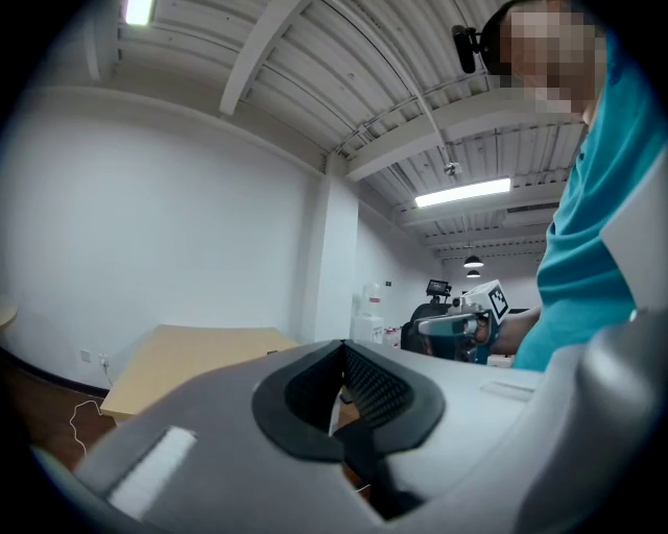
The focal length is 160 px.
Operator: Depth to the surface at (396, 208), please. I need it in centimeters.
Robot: 295.2 centimeters
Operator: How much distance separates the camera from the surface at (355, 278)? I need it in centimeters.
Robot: 220.4 centimeters
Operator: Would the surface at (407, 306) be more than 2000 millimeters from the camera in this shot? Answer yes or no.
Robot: yes
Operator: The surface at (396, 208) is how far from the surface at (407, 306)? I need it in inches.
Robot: 85.9 inches
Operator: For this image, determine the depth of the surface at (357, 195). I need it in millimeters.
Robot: 1952 millimeters
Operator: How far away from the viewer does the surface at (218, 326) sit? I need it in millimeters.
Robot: 1067 millimeters
